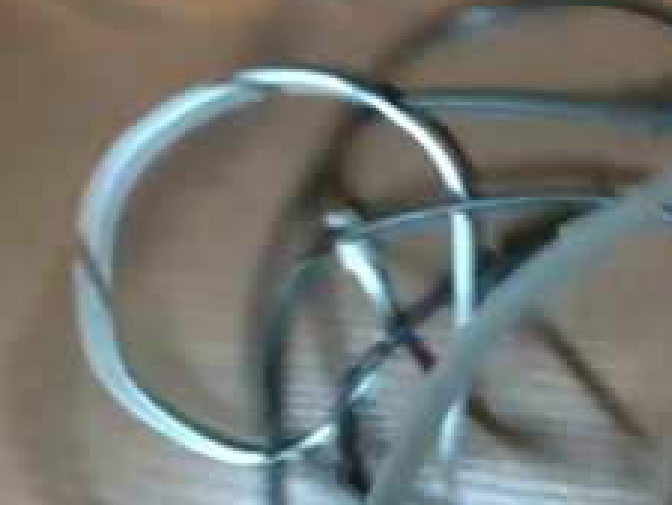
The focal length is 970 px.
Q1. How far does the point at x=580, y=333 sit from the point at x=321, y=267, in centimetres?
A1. 7.7cm.

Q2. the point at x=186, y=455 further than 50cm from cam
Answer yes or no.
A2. No.

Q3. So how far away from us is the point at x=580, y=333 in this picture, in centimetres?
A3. 27.1cm.

